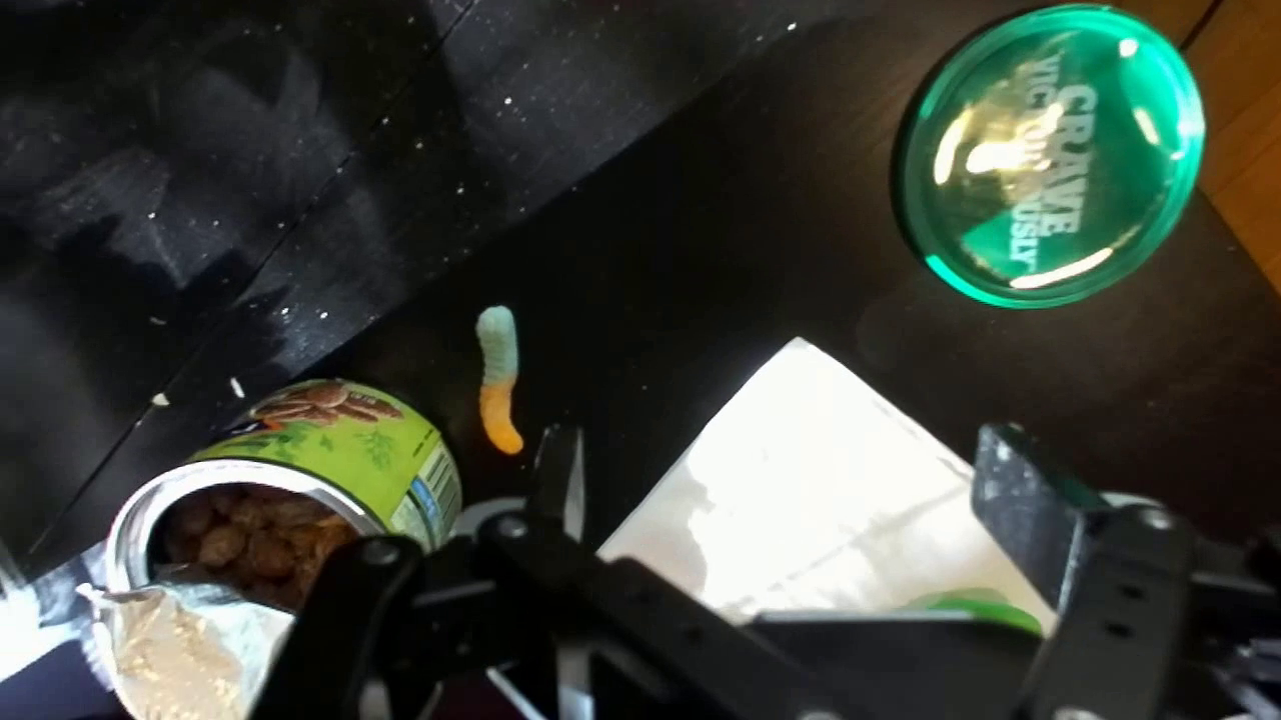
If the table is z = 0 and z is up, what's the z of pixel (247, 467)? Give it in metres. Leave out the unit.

0.063

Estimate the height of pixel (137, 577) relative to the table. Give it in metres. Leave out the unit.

0.062

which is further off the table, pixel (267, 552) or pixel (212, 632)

pixel (212, 632)

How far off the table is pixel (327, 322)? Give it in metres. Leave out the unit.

0.000

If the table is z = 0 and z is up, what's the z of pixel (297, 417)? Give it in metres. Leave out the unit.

0.037

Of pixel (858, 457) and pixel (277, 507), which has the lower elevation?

pixel (858, 457)

